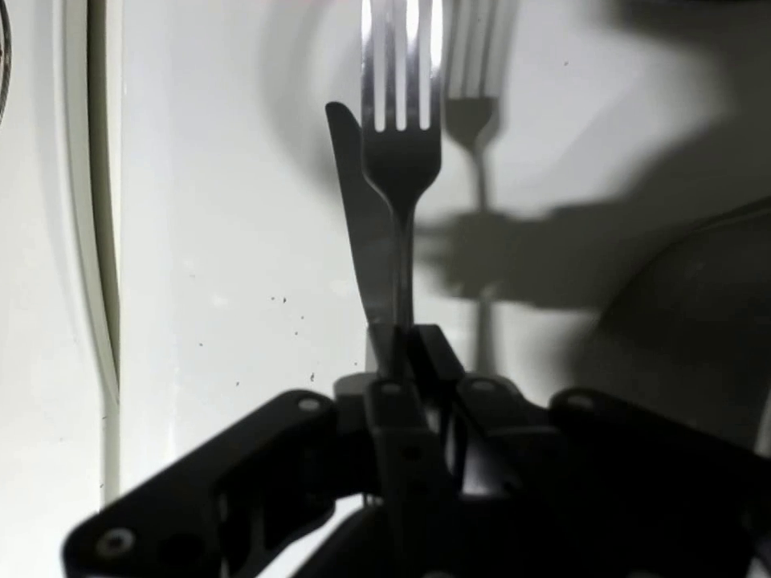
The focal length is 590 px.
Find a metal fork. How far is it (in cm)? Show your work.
Position in the image: (399, 139)
Opposite edges: (362, 167), (439, 167)
Span in the image = 439 - 362 = 77 px
Real span ≈ 2.3 cm
Depth = focal length * real span / span in the image = 590 * 2.3 / 77 = 17.6 cm
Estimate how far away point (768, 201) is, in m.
0.224
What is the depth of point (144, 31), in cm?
25.6
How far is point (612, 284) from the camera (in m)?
0.233
